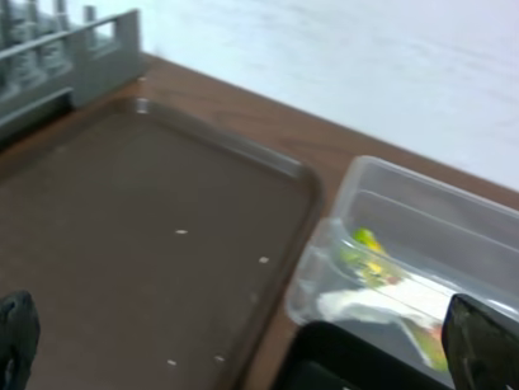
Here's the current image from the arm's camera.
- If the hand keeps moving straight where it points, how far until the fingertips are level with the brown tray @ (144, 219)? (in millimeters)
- About 273 mm along the axis.
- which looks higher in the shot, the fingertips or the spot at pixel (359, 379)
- In the shot, the fingertips appear higher than the spot at pixel (359, 379).
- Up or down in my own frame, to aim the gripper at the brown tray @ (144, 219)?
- You'd move down.
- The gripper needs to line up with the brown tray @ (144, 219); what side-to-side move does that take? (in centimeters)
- Probably 8.9 cm to the left.
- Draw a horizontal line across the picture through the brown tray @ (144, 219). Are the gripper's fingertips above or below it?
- In the picture, the gripper's fingertips are below the brown tray @ (144, 219).
